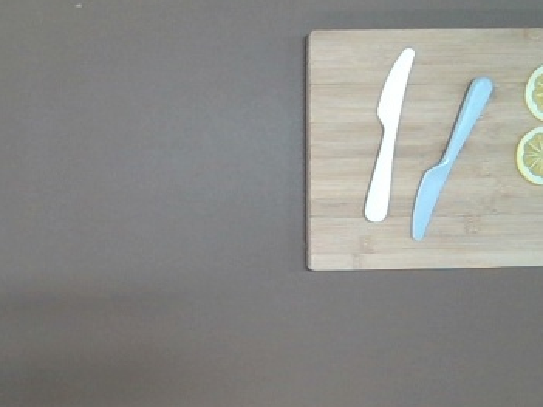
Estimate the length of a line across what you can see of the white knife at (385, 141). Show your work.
Physical size: about 16.6 cm
Edges: (372, 220), (400, 54)
Apparent size = sqrt((400 - 372)^2 + (220 - 54)^2) = 168 px
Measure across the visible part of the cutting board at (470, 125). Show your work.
Physical size: about 23.7 cm
Edges: (470, 29), (472, 266)
Apparent size = sqrt((472 - 470)^2 + (266 - 29)^2) = 237 px
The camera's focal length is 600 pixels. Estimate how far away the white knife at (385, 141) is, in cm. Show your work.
Distance from the camera = focal length * physical size / apparent size = 600 * 16.6 / 168 = 59.3 cm
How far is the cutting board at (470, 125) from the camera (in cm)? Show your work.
Distance from the camera = focal length * physical size / apparent size = 600 * 23.7 / 237 = 60.0 cm
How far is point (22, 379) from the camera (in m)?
0.631
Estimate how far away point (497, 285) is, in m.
0.629
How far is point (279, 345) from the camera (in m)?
0.632
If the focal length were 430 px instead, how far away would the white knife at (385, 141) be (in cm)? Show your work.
Distance from the camera = focal length * physical size / apparent size = 430 * 16.6 / 168 = 42.5 cm
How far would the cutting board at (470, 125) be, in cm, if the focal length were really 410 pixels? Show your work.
Distance from the camera = focal length * physical size / apparent size = 410 * 23.7 / 237 = 41.0 cm
